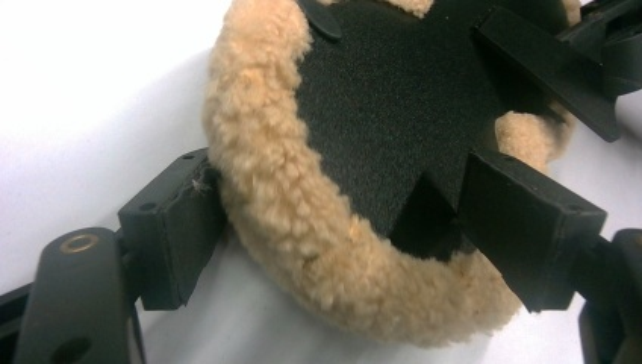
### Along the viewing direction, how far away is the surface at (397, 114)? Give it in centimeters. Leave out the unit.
10.7

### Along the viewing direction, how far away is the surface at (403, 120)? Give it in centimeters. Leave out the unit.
10.7

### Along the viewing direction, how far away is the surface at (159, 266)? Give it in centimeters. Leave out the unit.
6.6

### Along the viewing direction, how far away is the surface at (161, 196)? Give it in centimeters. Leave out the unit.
6.9

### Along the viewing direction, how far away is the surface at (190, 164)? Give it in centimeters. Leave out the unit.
8.5

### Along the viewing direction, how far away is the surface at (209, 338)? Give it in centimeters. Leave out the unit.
8.8

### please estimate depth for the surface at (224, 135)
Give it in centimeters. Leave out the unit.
8.0

